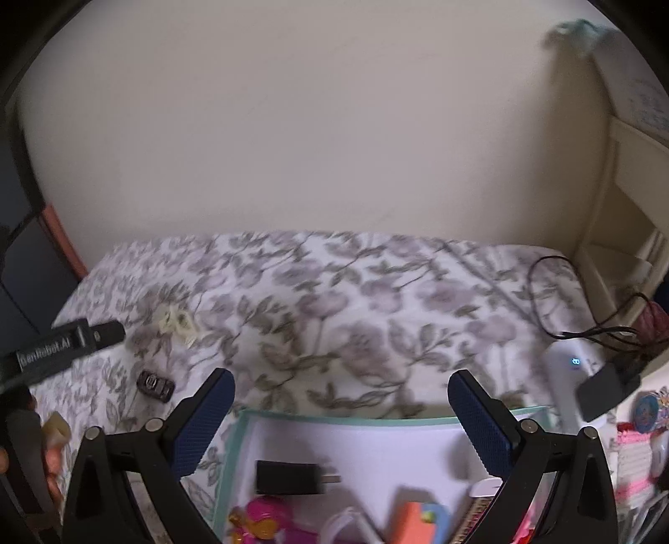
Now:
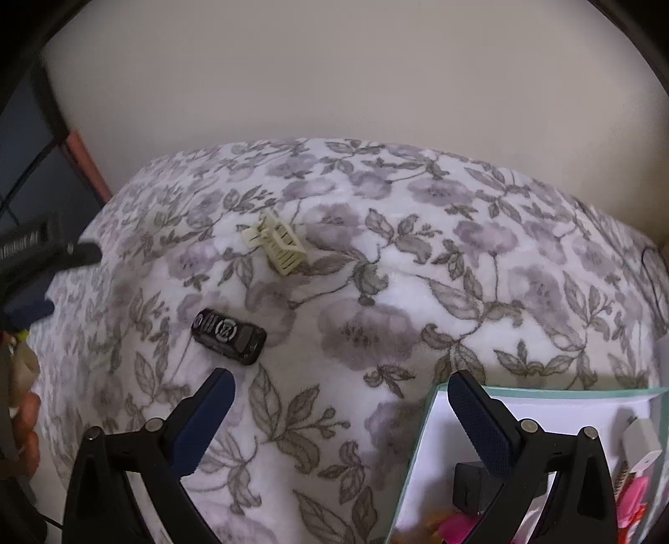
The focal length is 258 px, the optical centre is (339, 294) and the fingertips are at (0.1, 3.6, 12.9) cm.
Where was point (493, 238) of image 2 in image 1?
[325, 305]
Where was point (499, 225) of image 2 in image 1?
[335, 292]
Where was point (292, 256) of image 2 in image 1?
[190, 336]
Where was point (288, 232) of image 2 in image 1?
[188, 320]
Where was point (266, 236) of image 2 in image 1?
[170, 325]
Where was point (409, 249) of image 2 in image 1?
[258, 324]
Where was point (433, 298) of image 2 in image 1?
[264, 357]
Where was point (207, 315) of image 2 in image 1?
[143, 374]
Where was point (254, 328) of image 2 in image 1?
[166, 381]
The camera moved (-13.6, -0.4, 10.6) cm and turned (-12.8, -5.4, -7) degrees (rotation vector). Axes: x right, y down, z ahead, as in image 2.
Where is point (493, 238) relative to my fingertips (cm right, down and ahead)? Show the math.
In image 1: (325, 305)
Lens distortion: too large to triangulate
Estimated depth ~ 21.9 cm
Right of the camera ~ 15.3 cm
Down from the camera ~ -5.6 cm
Offset = (right, down, depth) - fingertips = (15.3, -5.6, 21.9) - (0.1, 3.6, 12.9) = (15.2, -9.2, 9.0) cm
Is that point where the fingertips would close? no
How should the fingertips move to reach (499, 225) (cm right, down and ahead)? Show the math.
In image 1: (335, 292)
Lens distortion: too large to triangulate
Estimated depth ~ 22.7 cm
Right of the camera ~ 16.9 cm
Down from the camera ~ -7.3 cm
Offset = (right, down, depth) - fingertips = (16.9, -7.3, 22.7) - (0.1, 3.6, 12.9) = (16.8, -10.9, 9.8) cm
Is that point where the fingertips would close? no
